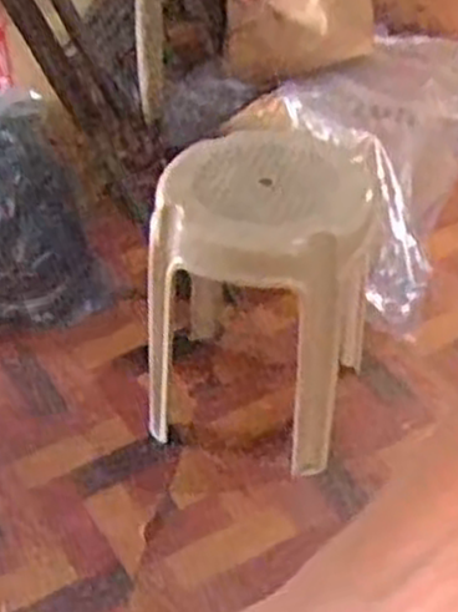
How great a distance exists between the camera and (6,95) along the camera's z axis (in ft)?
5.917

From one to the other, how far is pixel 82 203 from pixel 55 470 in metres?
0.537

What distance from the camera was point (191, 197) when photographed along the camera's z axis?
1.415 m

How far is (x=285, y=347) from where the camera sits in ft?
6.426

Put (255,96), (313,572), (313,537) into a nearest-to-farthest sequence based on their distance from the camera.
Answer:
(313,572) < (313,537) < (255,96)

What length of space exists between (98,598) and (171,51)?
105.9cm

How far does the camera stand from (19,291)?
1.749 metres

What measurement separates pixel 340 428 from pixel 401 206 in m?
0.471

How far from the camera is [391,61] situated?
1949 millimetres

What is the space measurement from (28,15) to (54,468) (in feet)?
2.517

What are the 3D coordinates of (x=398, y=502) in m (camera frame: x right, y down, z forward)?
(0.053, 0.061, 0.302)

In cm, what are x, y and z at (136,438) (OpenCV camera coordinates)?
(-16.2, 23.0, 167.3)

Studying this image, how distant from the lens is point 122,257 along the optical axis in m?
1.889

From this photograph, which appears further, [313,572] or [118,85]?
[118,85]

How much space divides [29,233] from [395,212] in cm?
68.5

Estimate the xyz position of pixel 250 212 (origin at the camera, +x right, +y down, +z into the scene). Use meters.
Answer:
(0.029, -0.131, 1.409)

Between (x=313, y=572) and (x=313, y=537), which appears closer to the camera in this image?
(x=313, y=572)

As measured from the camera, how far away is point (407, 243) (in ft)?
6.303

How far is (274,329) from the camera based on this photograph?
195.4cm

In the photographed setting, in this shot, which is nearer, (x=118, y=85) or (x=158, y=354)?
(x=158, y=354)

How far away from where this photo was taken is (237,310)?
191.6 centimetres

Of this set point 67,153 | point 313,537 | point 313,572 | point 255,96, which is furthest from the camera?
point 255,96
